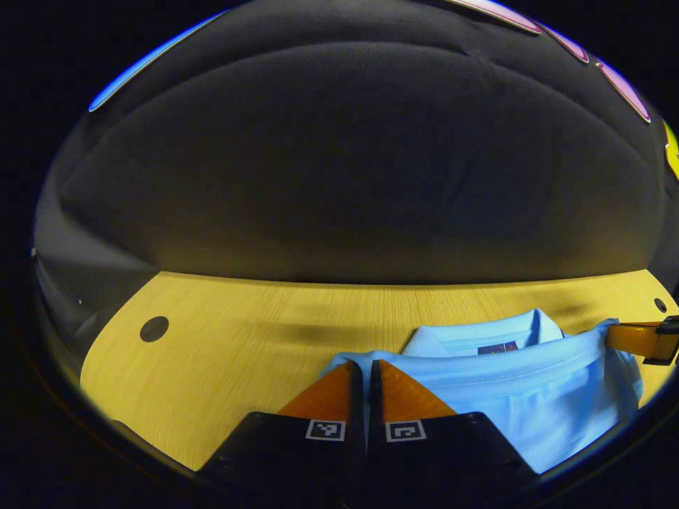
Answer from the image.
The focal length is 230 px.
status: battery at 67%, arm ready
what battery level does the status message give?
the battery is at 67%.
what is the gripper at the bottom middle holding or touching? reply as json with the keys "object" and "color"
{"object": "shirt", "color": "light blue"}
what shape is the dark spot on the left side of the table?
it's round, pretty much an oval from this angle.
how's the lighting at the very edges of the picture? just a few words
very dark, almost black
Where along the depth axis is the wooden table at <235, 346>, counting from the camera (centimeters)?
19.5
